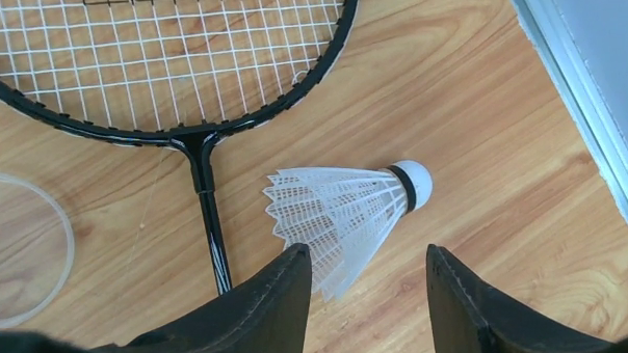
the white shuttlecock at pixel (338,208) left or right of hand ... Left.
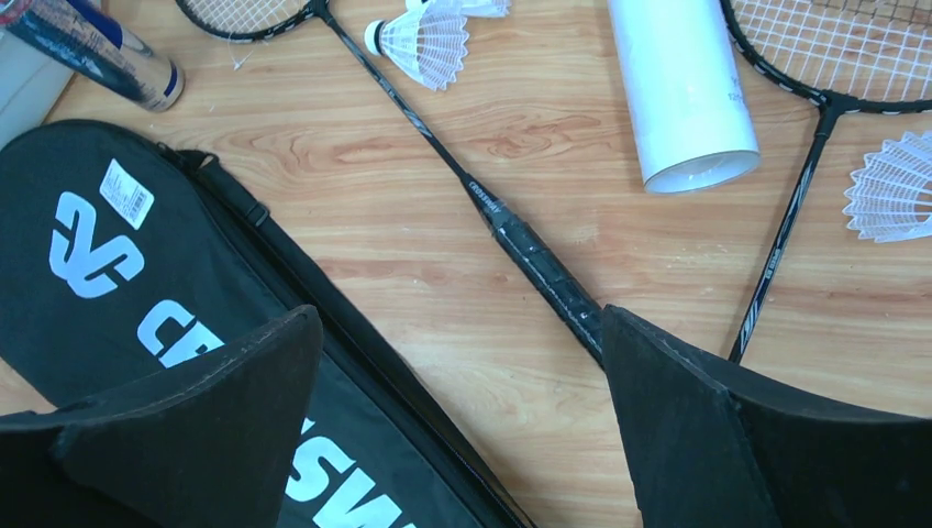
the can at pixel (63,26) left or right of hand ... Left.
